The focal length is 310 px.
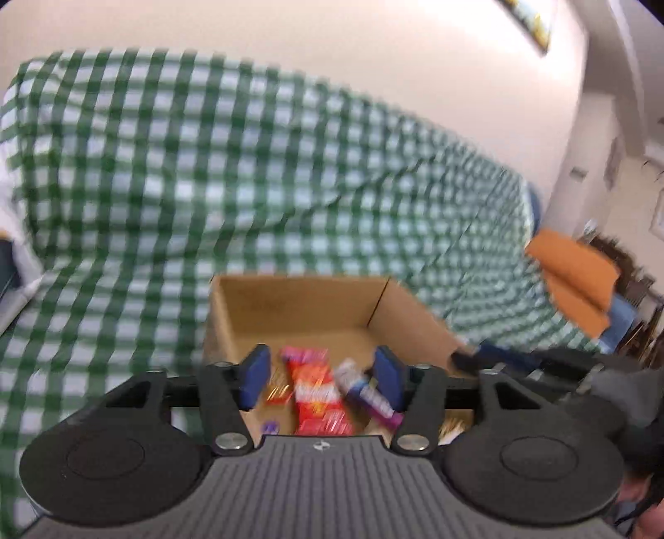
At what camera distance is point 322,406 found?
343 millimetres

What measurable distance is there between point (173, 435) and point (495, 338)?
795mm

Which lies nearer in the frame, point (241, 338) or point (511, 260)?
point (241, 338)

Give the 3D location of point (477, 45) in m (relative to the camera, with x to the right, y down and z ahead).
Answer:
(0.592, -0.899, 0.832)

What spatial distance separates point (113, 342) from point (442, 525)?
45.1 cm

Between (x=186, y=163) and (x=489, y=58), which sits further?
(x=489, y=58)

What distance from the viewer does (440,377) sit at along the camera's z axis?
93 millimetres

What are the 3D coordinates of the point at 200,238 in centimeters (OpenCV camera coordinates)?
(-23.1, -7.2, 54.3)

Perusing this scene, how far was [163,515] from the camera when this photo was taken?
0.115 ft

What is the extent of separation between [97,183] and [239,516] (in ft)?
1.859

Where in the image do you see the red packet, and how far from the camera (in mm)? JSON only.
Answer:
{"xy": [315, 390], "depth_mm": 361}

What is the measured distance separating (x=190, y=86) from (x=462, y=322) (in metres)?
0.805

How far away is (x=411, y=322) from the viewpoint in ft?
1.480

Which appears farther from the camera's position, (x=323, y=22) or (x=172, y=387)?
(x=323, y=22)

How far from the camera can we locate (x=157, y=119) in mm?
457

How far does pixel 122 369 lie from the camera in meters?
0.328

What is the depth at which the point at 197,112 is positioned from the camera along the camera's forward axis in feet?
1.618

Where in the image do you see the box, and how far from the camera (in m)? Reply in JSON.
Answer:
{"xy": [299, 302], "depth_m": 0.436}

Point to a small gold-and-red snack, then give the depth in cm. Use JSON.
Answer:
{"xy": [277, 392], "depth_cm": 34.6}

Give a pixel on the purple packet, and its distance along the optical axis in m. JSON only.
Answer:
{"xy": [367, 395], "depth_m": 0.356}

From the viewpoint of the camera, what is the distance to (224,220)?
55.6 cm
